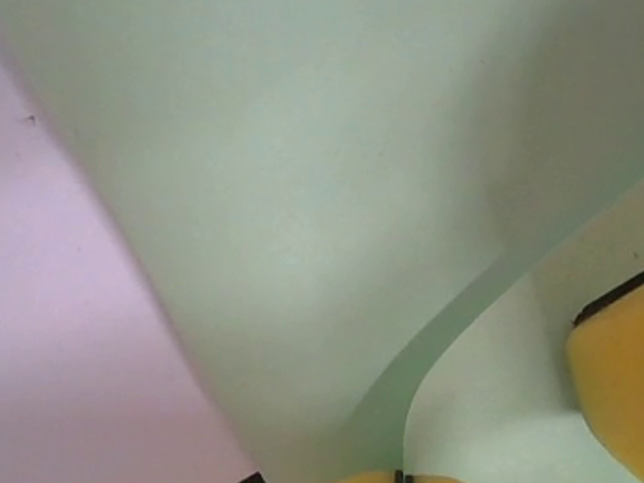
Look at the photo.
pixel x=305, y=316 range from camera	10.0 centimeters
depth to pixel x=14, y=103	10.4 centimeters
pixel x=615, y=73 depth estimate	11.0 centimeters
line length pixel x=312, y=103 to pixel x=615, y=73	4.7 centimeters
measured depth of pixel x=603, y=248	10.5 centimeters
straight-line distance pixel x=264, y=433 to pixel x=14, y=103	5.6 centimeters
